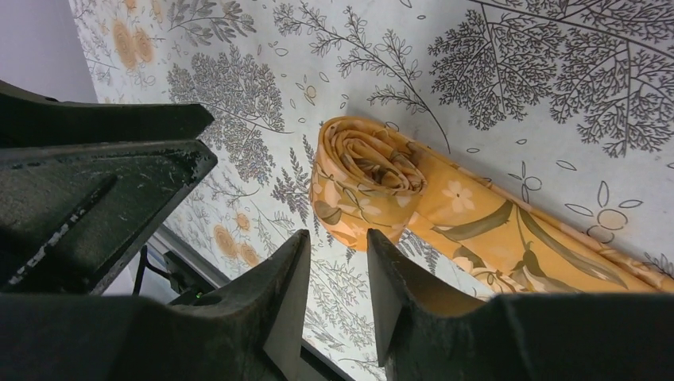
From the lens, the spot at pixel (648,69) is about 11.4 centimeters away.
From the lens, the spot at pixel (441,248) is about 18.9 centimeters away.
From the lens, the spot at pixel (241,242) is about 34.1 centimeters away.
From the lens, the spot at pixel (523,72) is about 13.7 centimeters away.
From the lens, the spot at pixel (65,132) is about 17.9 centimeters away.
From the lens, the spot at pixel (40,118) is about 17.4 centimeters away.
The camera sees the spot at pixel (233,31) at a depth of 23.3 centimeters.
